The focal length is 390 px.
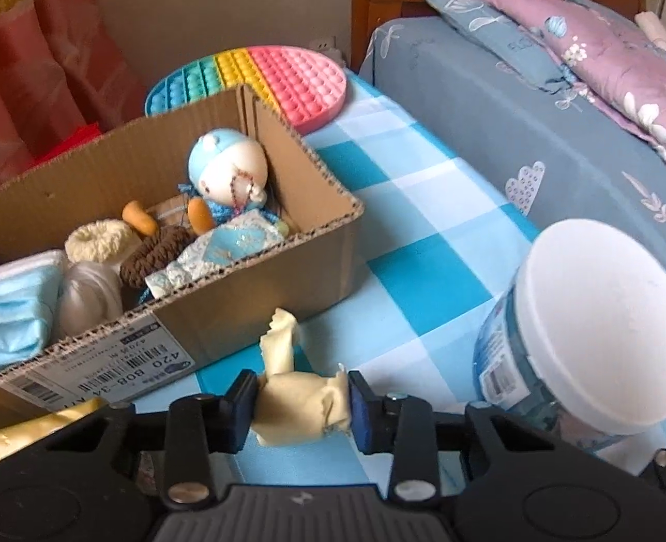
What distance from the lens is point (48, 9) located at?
0.354 m

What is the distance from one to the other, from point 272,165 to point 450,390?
0.519 feet

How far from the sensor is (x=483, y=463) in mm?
66

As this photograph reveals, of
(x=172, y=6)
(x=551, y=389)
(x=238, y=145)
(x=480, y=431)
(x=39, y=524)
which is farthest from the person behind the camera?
(x=172, y=6)

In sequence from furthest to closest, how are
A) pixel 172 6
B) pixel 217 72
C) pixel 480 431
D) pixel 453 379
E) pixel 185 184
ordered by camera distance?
1. pixel 172 6
2. pixel 217 72
3. pixel 185 184
4. pixel 453 379
5. pixel 480 431

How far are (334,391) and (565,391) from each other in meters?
0.081

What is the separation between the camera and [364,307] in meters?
0.201

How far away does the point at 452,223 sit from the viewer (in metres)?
0.240

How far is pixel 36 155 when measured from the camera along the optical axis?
37.6 centimetres

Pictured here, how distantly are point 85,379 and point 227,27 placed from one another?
3.233 feet

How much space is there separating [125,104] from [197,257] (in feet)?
2.468

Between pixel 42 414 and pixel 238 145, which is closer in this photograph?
pixel 42 414

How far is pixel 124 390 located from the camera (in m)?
0.150

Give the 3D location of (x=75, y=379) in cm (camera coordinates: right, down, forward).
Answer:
(-10.1, 4.2, 12.3)

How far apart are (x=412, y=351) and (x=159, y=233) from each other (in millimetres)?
153

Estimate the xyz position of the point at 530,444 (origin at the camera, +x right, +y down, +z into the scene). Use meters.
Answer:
(0.045, 0.037, 0.071)

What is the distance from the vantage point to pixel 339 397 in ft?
0.416

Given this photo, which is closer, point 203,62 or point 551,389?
point 551,389

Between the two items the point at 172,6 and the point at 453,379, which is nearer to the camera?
the point at 453,379

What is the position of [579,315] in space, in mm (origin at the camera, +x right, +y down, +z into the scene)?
(92, 15, 121)

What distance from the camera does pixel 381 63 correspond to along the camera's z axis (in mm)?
835

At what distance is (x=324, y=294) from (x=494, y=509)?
0.138 m

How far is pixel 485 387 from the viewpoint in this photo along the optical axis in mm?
162
